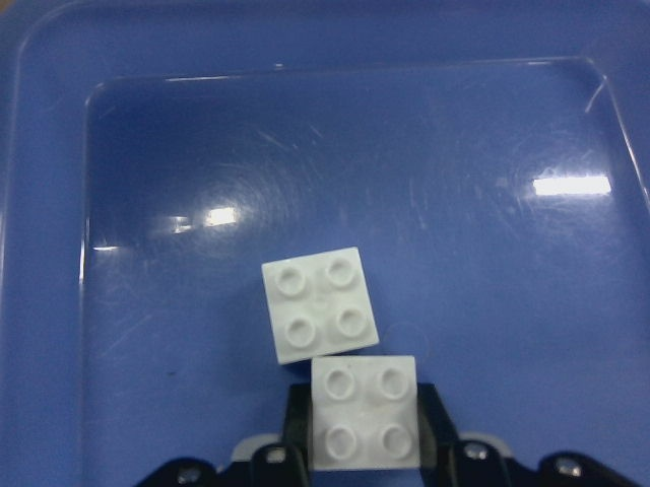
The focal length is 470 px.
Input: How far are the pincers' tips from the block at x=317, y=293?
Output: 0.05 m from the fingertips.
